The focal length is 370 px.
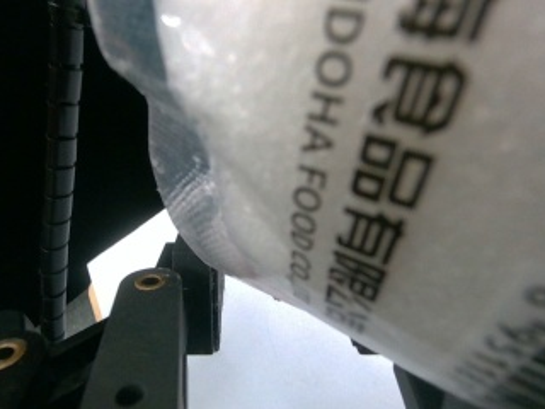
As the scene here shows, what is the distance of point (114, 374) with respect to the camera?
0.056 meters

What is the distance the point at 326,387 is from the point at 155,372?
189 mm

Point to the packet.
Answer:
(395, 171)

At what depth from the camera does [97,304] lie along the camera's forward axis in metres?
0.344

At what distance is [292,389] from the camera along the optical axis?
0.741ft

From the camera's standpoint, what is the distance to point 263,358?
0.808ft

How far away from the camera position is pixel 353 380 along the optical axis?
21.8 cm

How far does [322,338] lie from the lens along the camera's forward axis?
9.55 inches

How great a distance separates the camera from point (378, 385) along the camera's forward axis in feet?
0.694

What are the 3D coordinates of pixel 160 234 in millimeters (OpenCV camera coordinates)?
(-114, 31, 370)

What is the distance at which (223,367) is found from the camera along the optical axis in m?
0.252

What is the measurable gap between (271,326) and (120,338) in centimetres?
21.0

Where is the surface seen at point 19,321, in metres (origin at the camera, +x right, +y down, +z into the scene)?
(-0.176, 0.082, 0.243)
